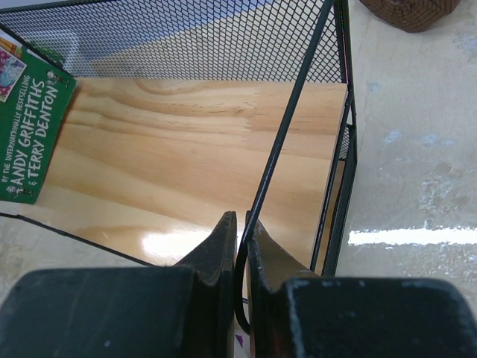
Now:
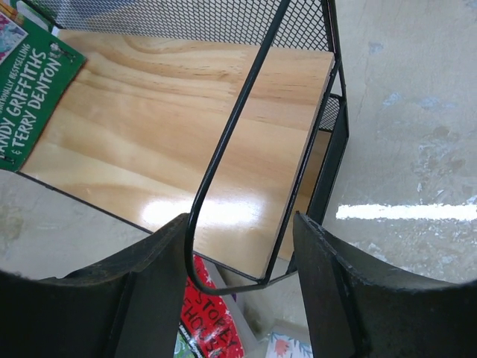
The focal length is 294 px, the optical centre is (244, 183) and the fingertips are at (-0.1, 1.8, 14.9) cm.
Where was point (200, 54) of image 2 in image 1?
[213, 92]
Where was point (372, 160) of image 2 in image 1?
[376, 197]
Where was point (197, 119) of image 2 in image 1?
[214, 156]
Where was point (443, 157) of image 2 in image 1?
[448, 194]
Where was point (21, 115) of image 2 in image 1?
[31, 145]
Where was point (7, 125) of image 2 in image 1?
[20, 157]
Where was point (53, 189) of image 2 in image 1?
[65, 234]
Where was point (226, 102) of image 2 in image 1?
[243, 137]
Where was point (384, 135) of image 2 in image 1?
[387, 172]
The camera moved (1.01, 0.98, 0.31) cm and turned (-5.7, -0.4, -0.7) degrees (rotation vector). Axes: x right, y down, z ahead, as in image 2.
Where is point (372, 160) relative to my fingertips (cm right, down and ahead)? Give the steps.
Same point in image 1: (376, 197)
Lens distortion: small
Without the rotation = (376, 197) rotated by (5.7, 0.4, 0.7) degrees = (378, 169)
Shift in y = 169 - 160 = 9 px, too small to triangulate
Depth ≈ 32.6 cm
Right of the camera = (x - centre x) × depth / focal length = (372 - 244) × 32.6 / 294 = 14.2 cm
Down from the camera = (y - centre y) × depth / focal length = (160 - 183) × 32.6 / 294 = -2.6 cm
Offset = (right, down, depth) - fingertips = (14.2, -2.6, 32.6) - (-0.1, 1.8, 14.9) = (14.3, -4.4, 17.7) cm
Between the fingers? no
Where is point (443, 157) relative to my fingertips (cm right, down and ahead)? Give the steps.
Same point in image 1: (448, 194)
Lens distortion: small
Without the rotation = (448, 194) rotated by (5.7, 0.4, 0.7) degrees = (451, 167)
Shift in y = 167 - 157 = 10 px
Pixels from centre = 167 - 183 = -16 px
Depth = (focal length × move down - pixels from centre × move ahead) / shift = (294 × 0.98 - (-16) × 0.31) / 10 = (288.12 - (-4.96)) / 10 = 293.08 / 10 = 29.3 cm
Right of the camera ≈ 20.2 cm
Down from the camera ≈ -2.6 cm
Offset = (right, down, depth) - fingertips = (20.2, -2.6, 29.3) - (-0.1, 1.8, 14.9) = (20.3, -4.4, 14.4) cm
Between the fingers? no
